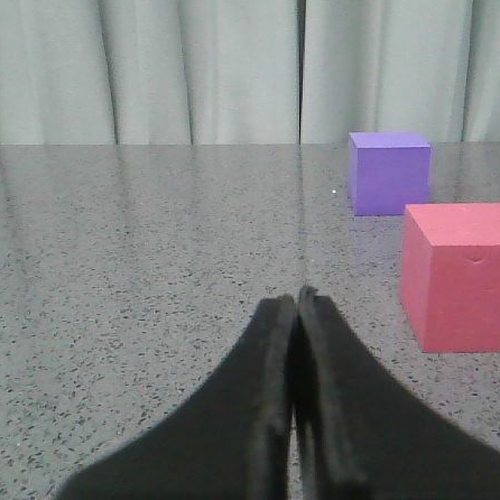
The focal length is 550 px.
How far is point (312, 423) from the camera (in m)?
0.088
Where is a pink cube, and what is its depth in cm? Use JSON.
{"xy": [477, 261], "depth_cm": 26.6}
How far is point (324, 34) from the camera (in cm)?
67.0
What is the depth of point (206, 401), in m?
0.075
